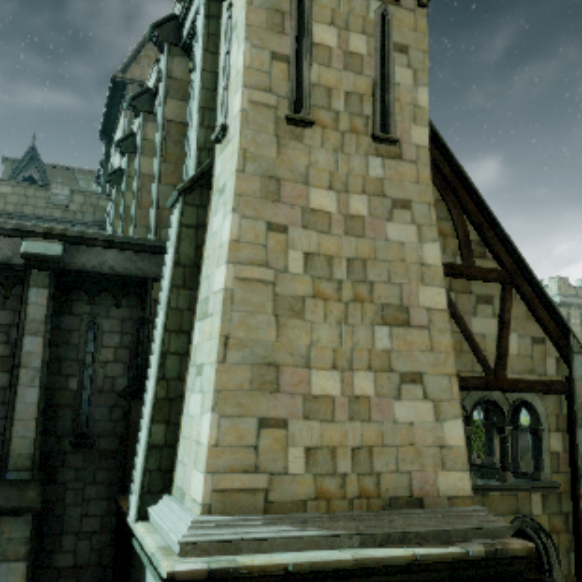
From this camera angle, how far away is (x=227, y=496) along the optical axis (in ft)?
26.1

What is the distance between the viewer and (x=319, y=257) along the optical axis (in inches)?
366

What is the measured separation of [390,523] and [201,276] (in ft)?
15.8

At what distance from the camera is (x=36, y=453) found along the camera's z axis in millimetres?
10890

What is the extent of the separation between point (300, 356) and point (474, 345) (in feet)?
18.7

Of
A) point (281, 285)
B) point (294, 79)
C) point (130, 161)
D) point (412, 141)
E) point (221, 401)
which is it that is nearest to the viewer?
point (221, 401)

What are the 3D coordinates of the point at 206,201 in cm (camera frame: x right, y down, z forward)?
(-149, -159, 1046)

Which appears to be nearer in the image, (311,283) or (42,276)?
(311,283)

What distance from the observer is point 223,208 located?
30.7 feet

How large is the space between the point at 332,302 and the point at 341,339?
23.2 inches

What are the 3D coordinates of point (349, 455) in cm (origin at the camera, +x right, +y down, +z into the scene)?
(83, 238, 875)

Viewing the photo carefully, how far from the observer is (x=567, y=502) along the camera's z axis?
1339cm

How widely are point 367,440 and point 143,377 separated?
5.22 meters

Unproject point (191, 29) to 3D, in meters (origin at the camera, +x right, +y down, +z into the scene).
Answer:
(-2.15, -5.66, 12.81)

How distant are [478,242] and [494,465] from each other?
6.58 metres

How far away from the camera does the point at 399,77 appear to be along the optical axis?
10616 mm

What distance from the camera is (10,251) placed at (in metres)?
11.5

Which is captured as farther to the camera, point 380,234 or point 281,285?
point 380,234

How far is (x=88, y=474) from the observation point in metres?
11.6

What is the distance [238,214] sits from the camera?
8.93 metres

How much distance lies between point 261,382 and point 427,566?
3.33m

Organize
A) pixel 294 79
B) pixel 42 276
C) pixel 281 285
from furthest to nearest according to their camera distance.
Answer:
1. pixel 42 276
2. pixel 294 79
3. pixel 281 285

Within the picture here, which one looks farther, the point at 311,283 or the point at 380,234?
the point at 380,234
